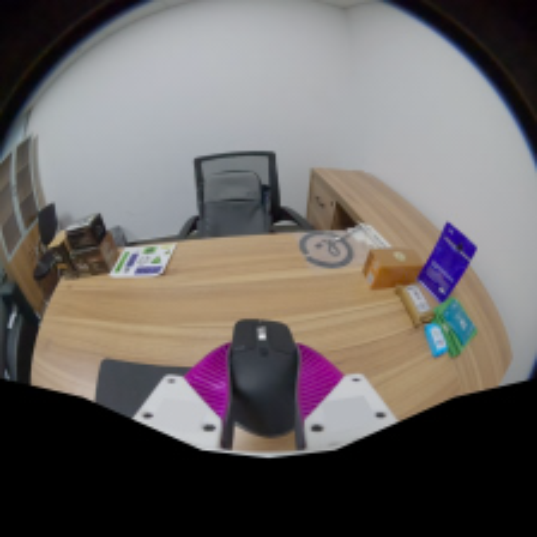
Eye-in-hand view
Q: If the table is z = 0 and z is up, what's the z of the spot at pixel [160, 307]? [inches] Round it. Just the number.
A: 0
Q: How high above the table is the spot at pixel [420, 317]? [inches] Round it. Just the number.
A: 1
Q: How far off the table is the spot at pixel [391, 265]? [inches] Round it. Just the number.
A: 3
